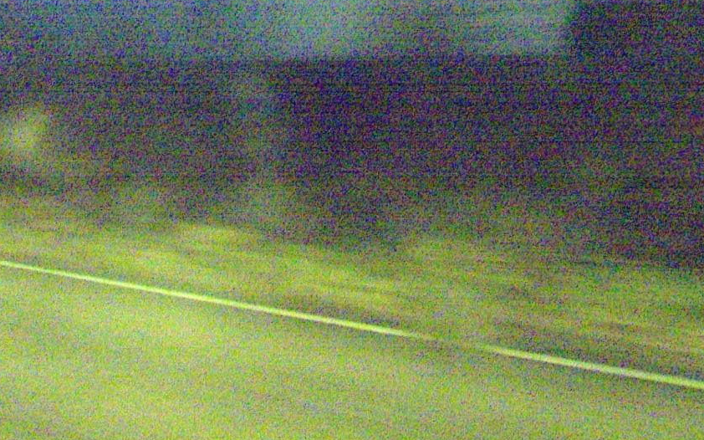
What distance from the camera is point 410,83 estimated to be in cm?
1107

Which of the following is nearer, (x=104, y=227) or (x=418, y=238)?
(x=418, y=238)

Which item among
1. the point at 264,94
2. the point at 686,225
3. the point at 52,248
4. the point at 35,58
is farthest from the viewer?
the point at 35,58

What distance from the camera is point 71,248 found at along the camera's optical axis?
11.8 meters

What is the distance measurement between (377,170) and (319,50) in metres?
2.54

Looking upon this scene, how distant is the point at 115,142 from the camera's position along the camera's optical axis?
1690cm

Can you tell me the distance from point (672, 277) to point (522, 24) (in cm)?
354

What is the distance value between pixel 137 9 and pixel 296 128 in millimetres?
5297

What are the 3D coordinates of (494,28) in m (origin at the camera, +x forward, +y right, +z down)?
(10.20, 1.75, -2.29)

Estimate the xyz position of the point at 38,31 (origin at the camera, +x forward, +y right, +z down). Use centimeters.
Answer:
(1897, -741, -429)

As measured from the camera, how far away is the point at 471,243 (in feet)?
32.1

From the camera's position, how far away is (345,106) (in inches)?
479

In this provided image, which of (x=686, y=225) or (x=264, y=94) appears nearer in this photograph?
(x=686, y=225)

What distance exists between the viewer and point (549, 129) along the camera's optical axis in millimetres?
10030

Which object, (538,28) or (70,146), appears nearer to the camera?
(538,28)

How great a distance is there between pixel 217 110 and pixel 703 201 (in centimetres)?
855

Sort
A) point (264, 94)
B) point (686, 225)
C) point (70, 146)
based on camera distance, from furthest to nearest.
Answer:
1. point (70, 146)
2. point (264, 94)
3. point (686, 225)

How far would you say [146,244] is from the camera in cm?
1184

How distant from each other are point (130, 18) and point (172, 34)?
132 cm

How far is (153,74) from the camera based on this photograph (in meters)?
15.0

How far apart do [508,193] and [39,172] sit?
11.5 meters

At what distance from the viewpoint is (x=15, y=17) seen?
729 inches

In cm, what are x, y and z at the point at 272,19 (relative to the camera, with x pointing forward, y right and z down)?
(1395, -137, -332)
